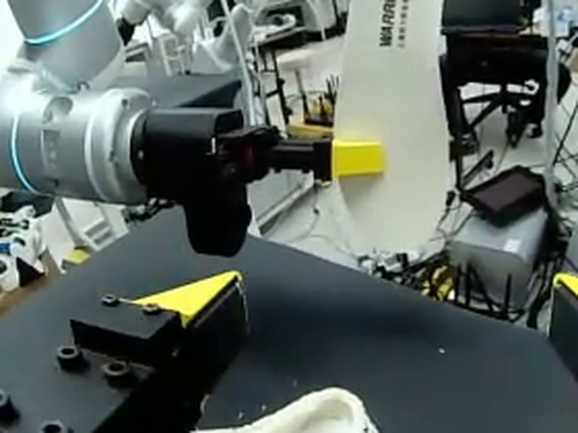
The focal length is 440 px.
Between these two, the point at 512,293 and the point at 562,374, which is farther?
the point at 512,293

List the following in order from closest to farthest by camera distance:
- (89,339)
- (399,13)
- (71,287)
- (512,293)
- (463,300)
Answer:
(89,339) → (399,13) → (71,287) → (512,293) → (463,300)

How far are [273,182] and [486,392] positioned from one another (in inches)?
67.62

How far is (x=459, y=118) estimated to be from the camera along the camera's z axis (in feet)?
6.39

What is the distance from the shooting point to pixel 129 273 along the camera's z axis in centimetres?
59.7

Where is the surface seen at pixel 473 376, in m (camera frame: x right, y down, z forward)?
(0.147, 0.144, 0.334)

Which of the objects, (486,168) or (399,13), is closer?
(399,13)

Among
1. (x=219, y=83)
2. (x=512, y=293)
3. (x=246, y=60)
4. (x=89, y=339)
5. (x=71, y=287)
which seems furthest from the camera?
(x=246, y=60)

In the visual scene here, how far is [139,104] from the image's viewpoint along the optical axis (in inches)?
13.20

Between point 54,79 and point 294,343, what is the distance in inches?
13.42

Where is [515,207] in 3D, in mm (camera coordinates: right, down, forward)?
(645, -10, 1142)

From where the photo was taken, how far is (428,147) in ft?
0.98

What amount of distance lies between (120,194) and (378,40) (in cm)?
23.4

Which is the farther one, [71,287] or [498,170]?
[498,170]

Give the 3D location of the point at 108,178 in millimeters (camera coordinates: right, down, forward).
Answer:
(-144, -23, 325)

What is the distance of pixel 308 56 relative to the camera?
322.3cm

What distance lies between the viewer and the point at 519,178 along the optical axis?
48.75 inches

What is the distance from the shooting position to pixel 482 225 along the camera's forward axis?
116.3 centimetres

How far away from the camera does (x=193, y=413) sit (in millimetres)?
89

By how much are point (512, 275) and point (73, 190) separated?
1.07 m

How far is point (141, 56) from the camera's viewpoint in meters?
4.07

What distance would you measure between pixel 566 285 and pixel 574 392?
27.6 cm

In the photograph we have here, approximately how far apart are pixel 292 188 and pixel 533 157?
127.1 centimetres
